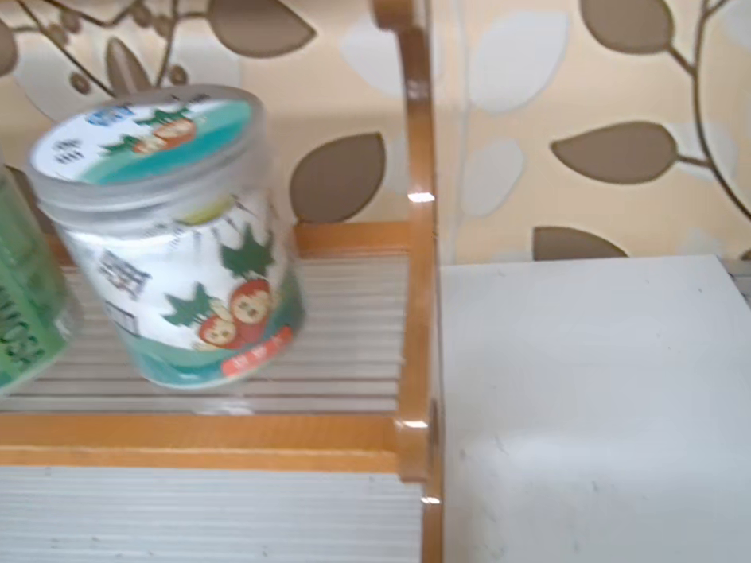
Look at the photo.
The fruit-lidded seed container at column 151, row 176 — how wide is it in reality? Tell me briefly. Looks like 73 mm.
